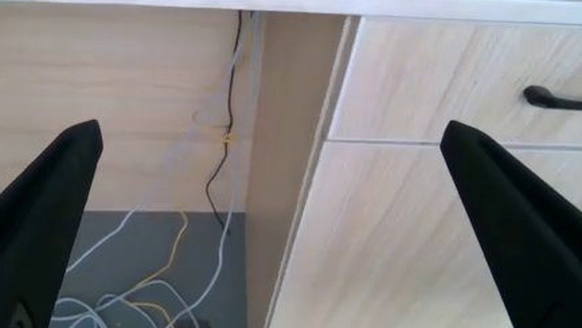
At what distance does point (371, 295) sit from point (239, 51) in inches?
20.55

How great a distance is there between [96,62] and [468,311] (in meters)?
0.837

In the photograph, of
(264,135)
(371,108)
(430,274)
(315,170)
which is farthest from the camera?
(264,135)

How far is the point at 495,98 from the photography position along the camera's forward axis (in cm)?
42.6

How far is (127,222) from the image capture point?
1269 millimetres

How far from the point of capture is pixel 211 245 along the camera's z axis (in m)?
1.258

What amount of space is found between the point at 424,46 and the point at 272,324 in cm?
54.6

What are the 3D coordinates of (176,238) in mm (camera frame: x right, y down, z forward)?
(-319, 213, 1257)

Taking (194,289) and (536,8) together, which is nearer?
(536,8)

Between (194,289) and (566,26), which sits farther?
(194,289)

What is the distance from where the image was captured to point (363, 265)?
634 mm

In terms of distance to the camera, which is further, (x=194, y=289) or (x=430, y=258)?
(x=194, y=289)

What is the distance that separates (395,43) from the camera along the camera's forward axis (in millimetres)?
369

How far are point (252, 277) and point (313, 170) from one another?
25.11 inches

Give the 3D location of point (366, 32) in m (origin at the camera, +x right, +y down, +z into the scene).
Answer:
(0.058, -0.101, 0.359)

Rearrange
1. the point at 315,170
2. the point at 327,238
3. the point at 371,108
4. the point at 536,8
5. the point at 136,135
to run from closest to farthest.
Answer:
the point at 536,8 → the point at 371,108 → the point at 315,170 → the point at 327,238 → the point at 136,135

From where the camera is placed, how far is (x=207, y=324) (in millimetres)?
1129

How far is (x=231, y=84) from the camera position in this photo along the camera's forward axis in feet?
3.225

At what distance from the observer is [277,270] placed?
664mm

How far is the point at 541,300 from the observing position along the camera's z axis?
3.88 inches

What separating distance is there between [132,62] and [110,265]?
57.5 cm

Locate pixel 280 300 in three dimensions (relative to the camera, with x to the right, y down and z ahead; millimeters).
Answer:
(-16, 209, 697)

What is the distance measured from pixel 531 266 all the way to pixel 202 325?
1.126m
